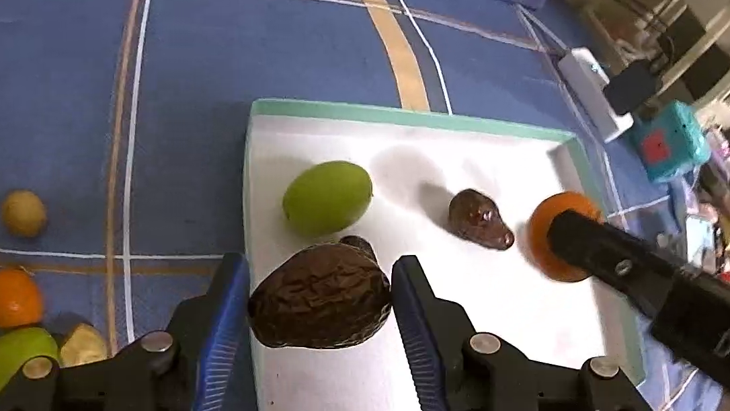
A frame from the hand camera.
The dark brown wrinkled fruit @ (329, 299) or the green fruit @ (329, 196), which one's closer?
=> dark brown wrinkled fruit
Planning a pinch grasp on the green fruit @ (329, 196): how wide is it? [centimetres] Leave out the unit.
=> 5.1
